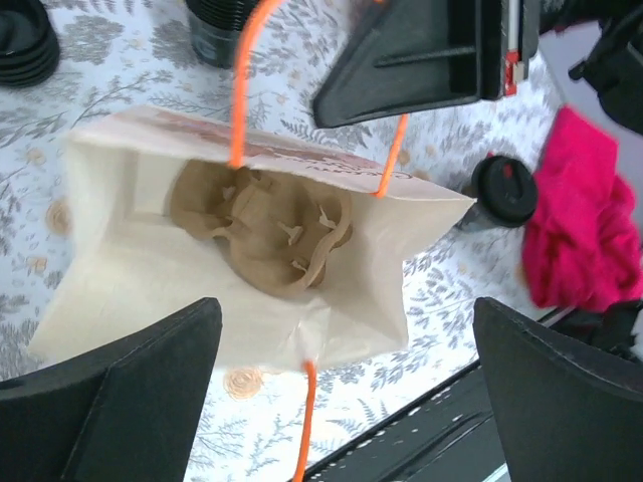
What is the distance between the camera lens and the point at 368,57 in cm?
18.9

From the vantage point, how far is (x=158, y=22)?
1.688ft

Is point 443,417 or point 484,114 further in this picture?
point 484,114

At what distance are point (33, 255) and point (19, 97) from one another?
0.162 meters

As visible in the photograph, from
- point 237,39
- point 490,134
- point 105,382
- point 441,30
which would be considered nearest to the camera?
point 105,382

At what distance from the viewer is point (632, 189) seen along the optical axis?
0.655 metres

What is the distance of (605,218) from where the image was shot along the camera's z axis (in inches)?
23.51

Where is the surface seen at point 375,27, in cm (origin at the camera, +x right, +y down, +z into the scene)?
(2.4, -9.3, 18.6)

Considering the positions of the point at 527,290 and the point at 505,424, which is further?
the point at 527,290

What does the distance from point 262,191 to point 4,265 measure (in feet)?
0.827

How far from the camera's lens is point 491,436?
51.9cm

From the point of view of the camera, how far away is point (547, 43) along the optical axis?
0.700 m

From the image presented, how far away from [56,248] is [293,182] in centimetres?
24.5

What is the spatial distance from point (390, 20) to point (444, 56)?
0.100ft

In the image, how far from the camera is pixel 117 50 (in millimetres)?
494

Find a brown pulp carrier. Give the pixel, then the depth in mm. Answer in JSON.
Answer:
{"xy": [263, 225], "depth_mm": 385}

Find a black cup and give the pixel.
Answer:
(220,19)

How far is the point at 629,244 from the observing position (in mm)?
560

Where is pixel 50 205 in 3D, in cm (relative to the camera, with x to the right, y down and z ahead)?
(-26.4, -3.5, 44.3)
